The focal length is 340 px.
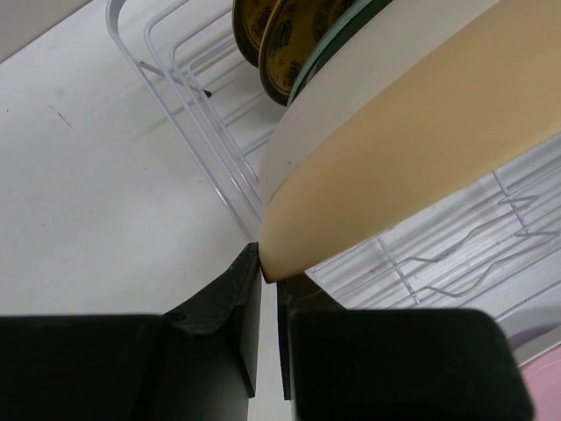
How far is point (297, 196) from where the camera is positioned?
0.298 feet

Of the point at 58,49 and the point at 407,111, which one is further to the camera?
the point at 58,49

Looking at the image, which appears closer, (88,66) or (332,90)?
(332,90)

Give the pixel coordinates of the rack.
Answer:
(202,123)

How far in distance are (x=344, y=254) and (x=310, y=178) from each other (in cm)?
23.7

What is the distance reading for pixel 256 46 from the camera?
0.675 feet

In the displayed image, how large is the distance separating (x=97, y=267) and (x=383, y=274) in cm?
26.3

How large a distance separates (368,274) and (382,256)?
0.02 metres

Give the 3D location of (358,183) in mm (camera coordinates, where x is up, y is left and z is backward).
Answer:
(7, -17, -77)

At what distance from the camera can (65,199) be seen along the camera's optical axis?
11.99 inches

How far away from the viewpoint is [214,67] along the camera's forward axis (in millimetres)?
289

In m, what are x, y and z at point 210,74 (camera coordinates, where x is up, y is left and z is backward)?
(0.120, 0.061, -0.289)

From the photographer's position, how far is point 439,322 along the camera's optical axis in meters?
0.03

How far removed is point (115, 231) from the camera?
12.15 inches

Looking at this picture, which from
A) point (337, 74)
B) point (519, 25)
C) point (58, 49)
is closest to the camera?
point (519, 25)

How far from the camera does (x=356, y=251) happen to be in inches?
12.33

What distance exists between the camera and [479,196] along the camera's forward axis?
306 mm

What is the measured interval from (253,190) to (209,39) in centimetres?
13.3
